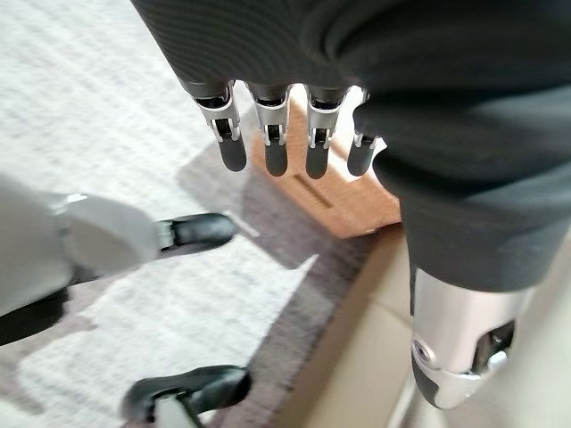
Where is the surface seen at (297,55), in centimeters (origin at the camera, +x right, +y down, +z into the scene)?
(0.1, -4.2, 6.8)

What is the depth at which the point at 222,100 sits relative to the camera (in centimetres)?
11.9

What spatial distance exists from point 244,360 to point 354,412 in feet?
0.80

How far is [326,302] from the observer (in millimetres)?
564

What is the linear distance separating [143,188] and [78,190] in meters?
0.10

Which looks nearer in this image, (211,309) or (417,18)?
(417,18)

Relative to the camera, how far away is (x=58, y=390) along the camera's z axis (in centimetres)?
41.8

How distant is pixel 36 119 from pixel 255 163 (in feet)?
1.23

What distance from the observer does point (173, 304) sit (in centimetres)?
48.1

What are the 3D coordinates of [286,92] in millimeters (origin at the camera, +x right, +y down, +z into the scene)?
(-3, -65, 131)

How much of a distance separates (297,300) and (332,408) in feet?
0.78

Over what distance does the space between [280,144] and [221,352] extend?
43.5 centimetres

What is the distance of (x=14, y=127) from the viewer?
44.9cm

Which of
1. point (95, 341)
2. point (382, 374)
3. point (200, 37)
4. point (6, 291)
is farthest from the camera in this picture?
point (95, 341)

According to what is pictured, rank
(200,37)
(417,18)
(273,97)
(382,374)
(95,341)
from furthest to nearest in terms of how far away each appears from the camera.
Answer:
1. (95,341)
2. (382,374)
3. (273,97)
4. (200,37)
5. (417,18)

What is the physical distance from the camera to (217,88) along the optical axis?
10.4 centimetres

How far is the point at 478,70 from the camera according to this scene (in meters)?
0.04

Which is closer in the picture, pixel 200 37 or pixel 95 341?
pixel 200 37

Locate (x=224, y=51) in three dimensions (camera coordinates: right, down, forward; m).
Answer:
(-0.018, -0.048, 0.074)

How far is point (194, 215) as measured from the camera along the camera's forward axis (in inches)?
19.33

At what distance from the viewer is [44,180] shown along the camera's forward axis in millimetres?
450

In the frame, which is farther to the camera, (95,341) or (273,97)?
(95,341)

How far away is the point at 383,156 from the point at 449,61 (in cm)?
2.3
